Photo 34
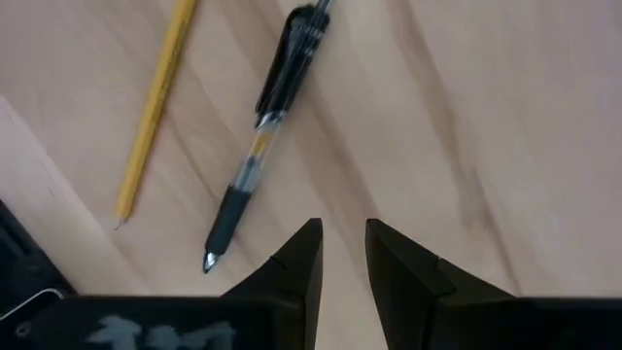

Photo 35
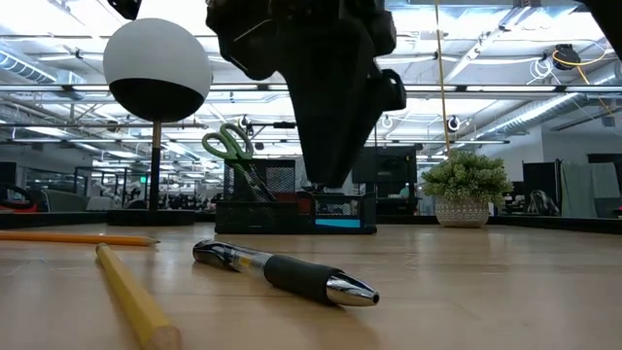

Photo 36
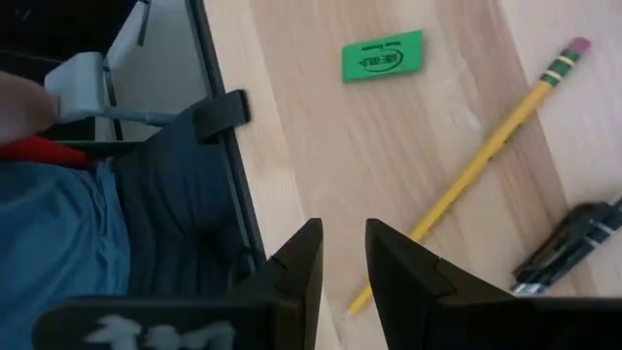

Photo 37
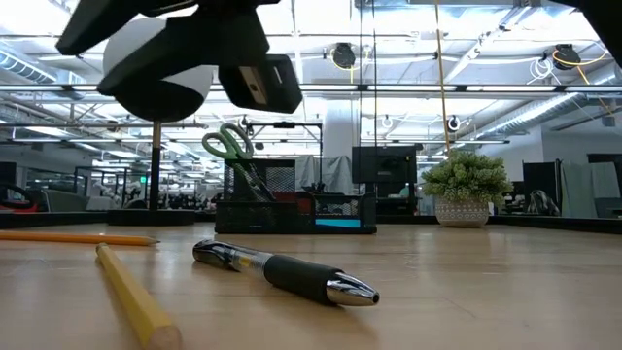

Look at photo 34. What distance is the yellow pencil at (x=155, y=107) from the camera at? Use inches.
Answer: Around 5.6 inches
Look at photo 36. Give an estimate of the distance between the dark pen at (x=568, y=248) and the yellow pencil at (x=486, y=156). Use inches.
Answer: Around 2.0 inches
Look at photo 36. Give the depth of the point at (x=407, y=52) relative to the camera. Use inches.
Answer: Around 6.5 inches
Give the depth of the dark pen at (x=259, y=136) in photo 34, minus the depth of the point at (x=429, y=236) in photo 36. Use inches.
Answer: -1.3 inches
